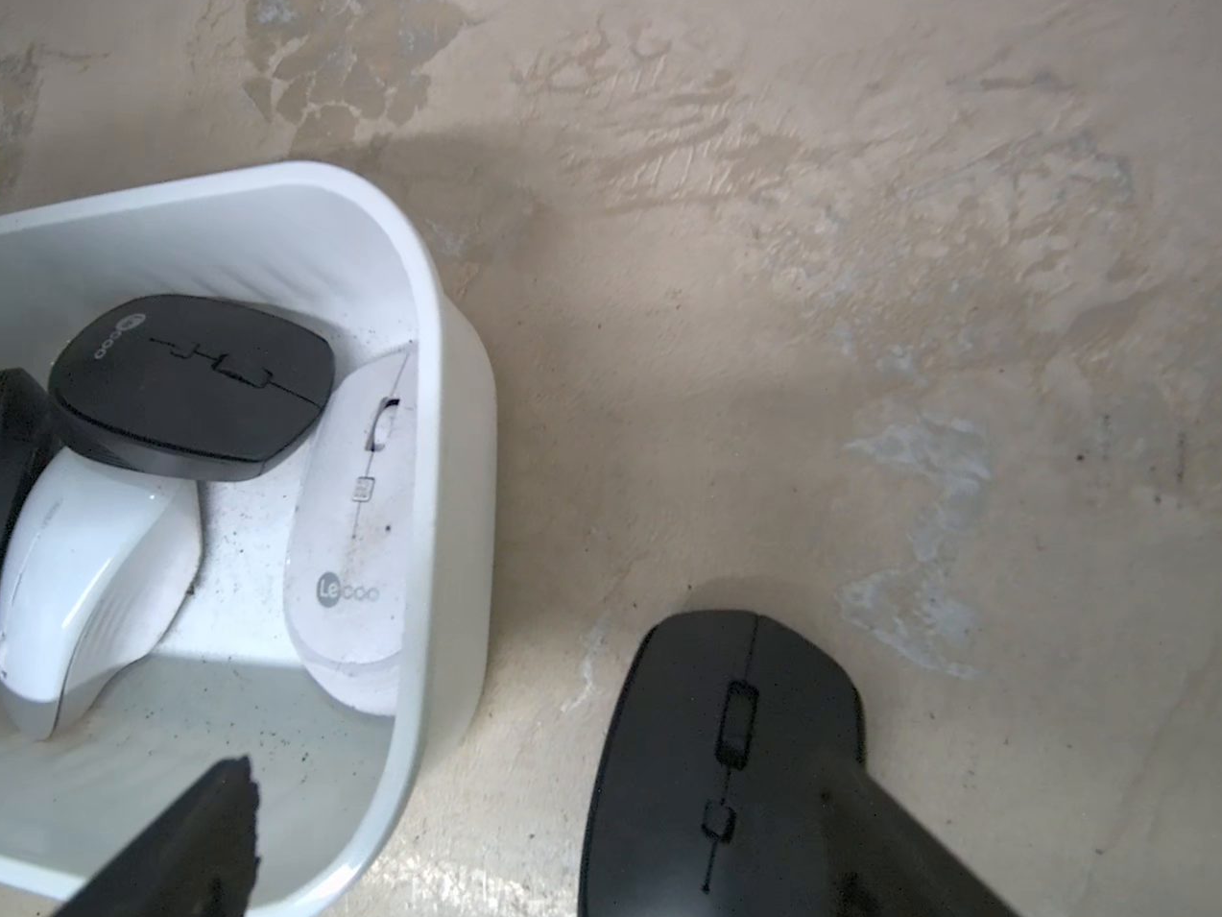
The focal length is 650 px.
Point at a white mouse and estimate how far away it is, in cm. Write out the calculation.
Pixel: (99, 567)
Edges: (1, 581), (169, 624)
Span in pixels = √((169 - 1)² + (624 - 581)²) = 173 px
True span ≈ 5.8 cm
Distance = focal length × true span / span in pixels = 650 × 5.8 / 173 = 21.8 cm
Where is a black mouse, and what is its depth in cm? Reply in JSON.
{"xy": [701, 891], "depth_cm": 14.2}
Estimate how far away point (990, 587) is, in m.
0.16
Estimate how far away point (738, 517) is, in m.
0.18
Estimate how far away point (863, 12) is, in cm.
19.1
